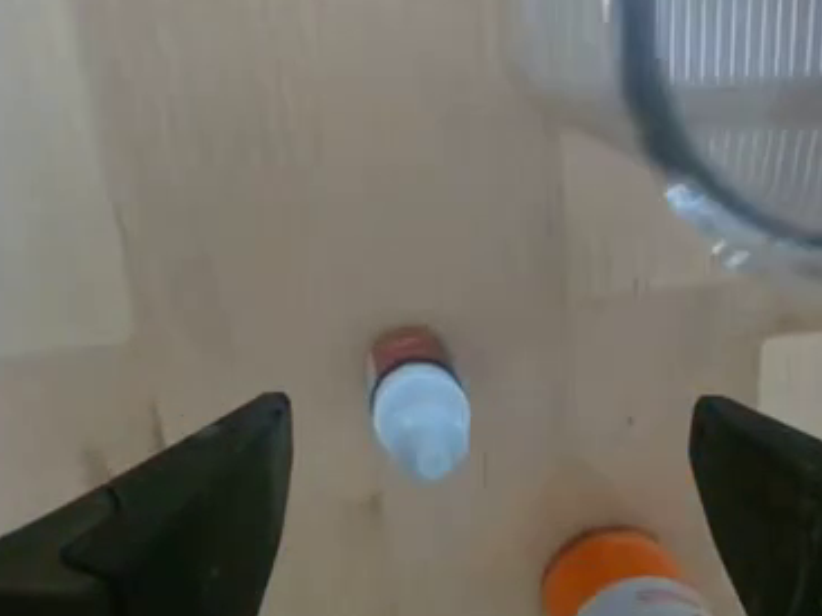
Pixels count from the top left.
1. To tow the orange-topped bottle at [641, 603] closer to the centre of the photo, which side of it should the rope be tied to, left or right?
left
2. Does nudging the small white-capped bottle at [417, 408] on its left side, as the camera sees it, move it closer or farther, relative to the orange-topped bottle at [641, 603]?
closer
